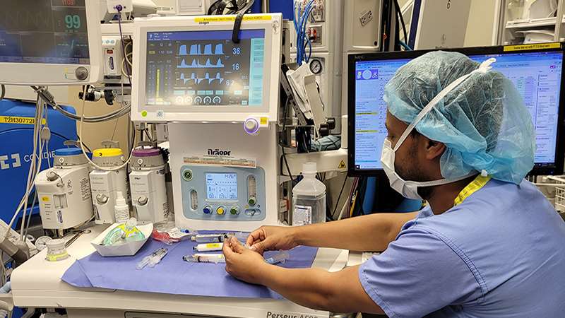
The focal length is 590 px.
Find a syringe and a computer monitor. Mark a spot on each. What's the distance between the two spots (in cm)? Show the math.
Syringe: at (218, 237), depth ≈ 152.9 cm
Computer monitor: at (206, 68), depth ≈ 147.9 cm
Difference in the image plane ≈ 43.0 cm
Depth difference = 152.9 − 147.9 = 5.0 cm
Straight-line distance = √(difference in the image plane² + depth difference²) = √(43.0² + 5.0²) = 43.3 cm
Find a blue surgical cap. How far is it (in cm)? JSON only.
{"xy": [466, 116], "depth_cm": 112.8}
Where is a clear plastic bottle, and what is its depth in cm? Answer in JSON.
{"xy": [308, 198], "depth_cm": 159.7}
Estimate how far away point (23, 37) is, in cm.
146.3
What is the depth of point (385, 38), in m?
1.88
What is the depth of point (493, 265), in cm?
107.9
